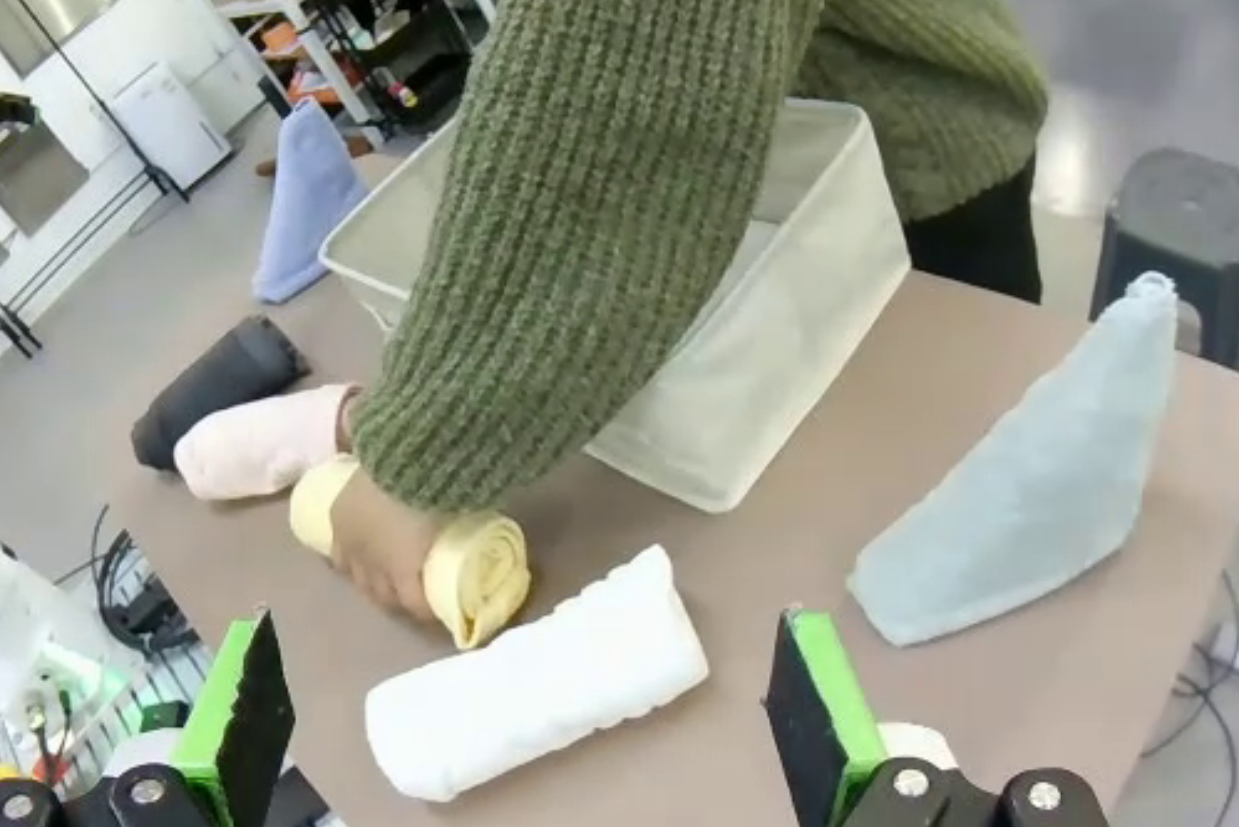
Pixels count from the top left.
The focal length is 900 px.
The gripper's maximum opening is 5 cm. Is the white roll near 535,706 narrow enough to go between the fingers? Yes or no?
no
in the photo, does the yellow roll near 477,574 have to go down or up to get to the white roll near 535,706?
down
